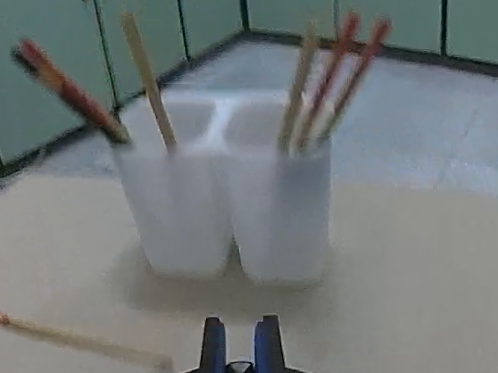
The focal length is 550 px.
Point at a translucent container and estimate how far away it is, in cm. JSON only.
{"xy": [280, 198], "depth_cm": 35.4}
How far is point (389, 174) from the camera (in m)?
1.450
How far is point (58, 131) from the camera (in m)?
1.741
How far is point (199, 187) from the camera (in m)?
0.366
